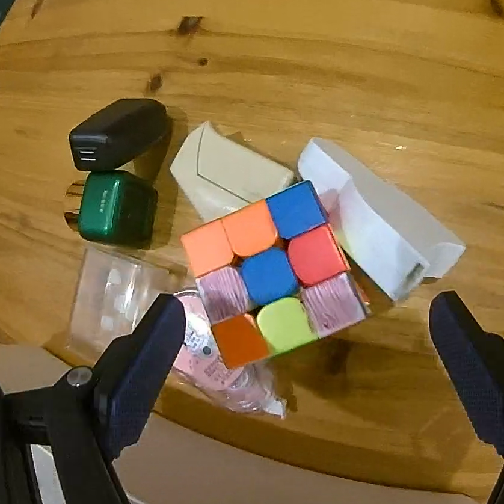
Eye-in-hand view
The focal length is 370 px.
Question: In the real world, how wide is the colourful puzzle cube at pixel [271, 271]?
Answer: 5.3 cm

